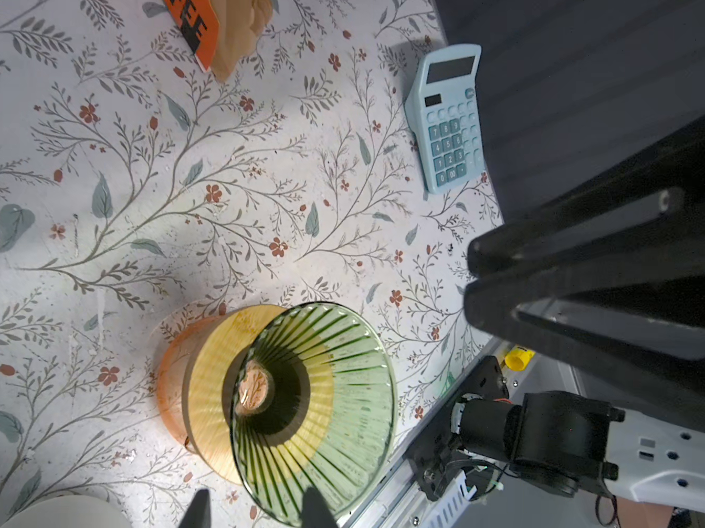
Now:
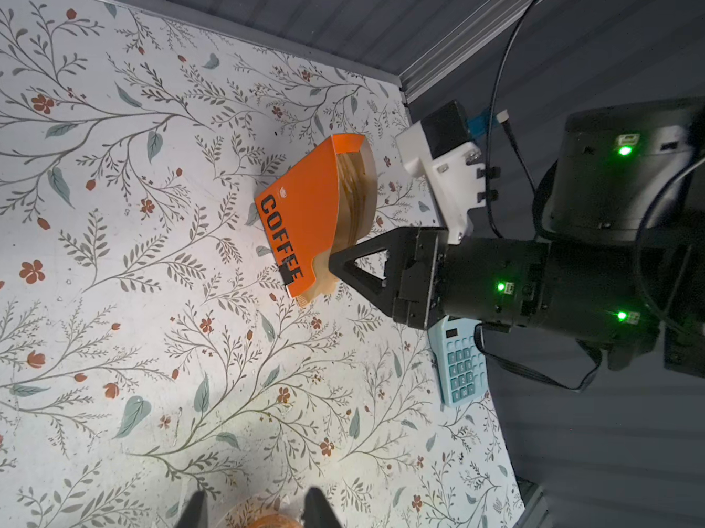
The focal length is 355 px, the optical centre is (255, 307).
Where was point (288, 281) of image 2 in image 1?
[195, 47]
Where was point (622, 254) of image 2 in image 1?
out of view
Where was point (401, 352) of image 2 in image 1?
[368, 134]
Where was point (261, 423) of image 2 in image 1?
[187, 226]
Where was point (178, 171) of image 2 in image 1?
out of view
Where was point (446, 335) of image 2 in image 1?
[425, 103]
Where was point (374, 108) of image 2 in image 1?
out of view
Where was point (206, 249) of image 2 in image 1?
[66, 11]
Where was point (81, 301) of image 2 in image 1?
out of view
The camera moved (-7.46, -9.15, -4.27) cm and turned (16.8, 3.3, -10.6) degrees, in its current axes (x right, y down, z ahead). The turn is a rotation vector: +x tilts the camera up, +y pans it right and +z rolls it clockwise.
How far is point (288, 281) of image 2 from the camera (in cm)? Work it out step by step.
Same point in image 1: (195, 47)
Lens distortion: small, but non-square pixels can throw off triangulation
Depth by eye ~ 38.4 cm
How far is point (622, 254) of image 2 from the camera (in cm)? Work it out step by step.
Same point in image 1: out of view, so can't triangulate
Depth by eye ~ 20.1 cm
